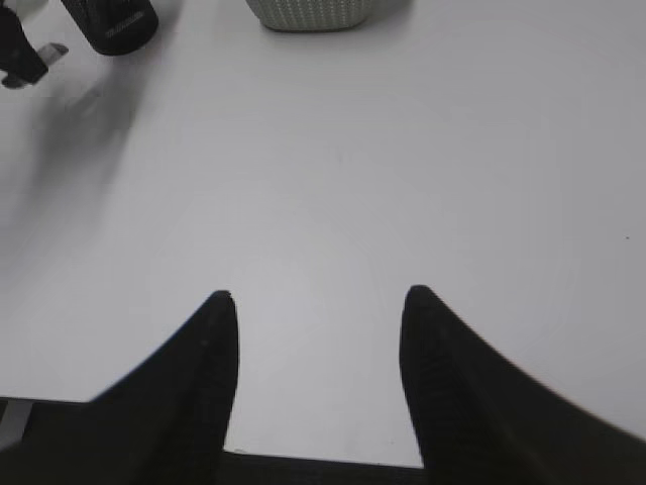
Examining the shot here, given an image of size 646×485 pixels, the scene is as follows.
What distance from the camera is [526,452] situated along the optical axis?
0.060 meters

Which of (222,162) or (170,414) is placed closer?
(170,414)

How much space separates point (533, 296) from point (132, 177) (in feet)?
1.121

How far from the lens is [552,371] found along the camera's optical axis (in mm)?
317

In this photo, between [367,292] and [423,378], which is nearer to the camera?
[423,378]

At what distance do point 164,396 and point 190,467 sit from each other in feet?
0.052

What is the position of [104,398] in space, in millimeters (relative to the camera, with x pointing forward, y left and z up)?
(75, 33, -26)

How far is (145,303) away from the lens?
0.379 meters

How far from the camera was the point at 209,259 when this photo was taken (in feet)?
1.280

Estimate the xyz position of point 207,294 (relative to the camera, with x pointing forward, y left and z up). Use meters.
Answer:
(0.376, 0.089, -0.054)

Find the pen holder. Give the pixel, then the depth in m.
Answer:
(110, 21), 0.498 m

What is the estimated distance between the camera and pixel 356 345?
0.342 m

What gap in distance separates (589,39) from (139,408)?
0.496 meters

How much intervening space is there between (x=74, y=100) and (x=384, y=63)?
0.310 meters

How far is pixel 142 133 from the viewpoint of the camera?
1.530ft

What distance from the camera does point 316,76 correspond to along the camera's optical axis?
0.472 m

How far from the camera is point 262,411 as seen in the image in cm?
32.9

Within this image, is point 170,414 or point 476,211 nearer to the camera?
point 170,414
